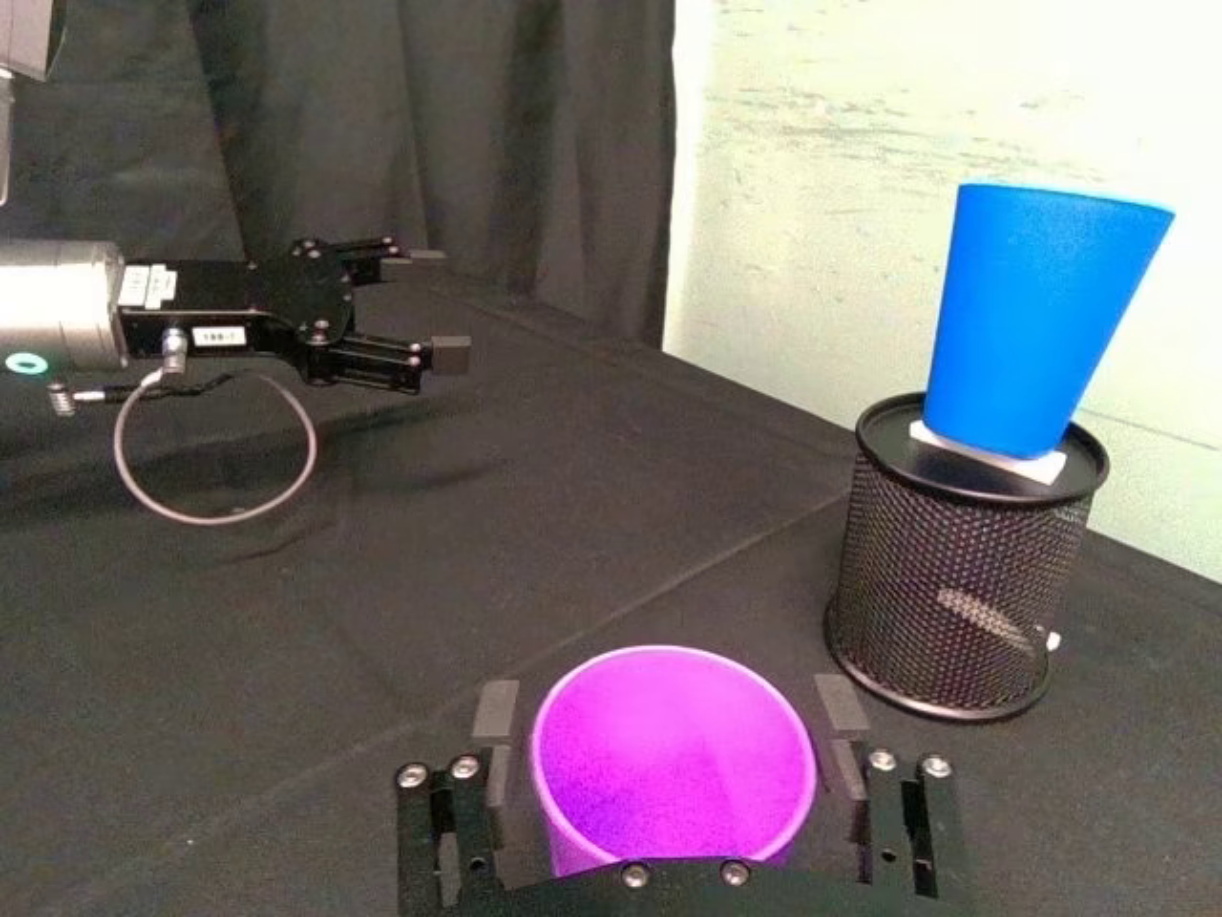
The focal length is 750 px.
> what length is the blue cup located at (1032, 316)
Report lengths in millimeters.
82
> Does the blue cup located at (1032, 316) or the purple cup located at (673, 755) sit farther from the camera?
blue cup
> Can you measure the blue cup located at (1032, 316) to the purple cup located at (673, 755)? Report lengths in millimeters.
170
